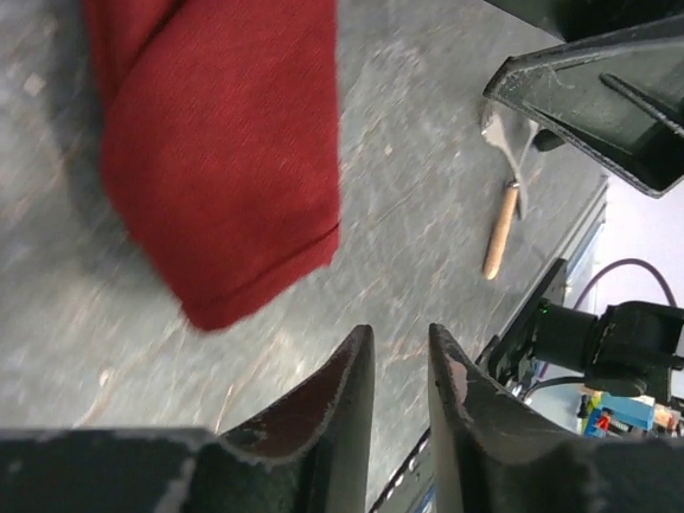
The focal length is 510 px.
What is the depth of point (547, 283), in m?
0.57
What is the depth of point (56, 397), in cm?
15.5
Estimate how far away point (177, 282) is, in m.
0.15
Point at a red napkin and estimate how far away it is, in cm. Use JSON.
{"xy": [213, 51], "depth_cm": 14.4}
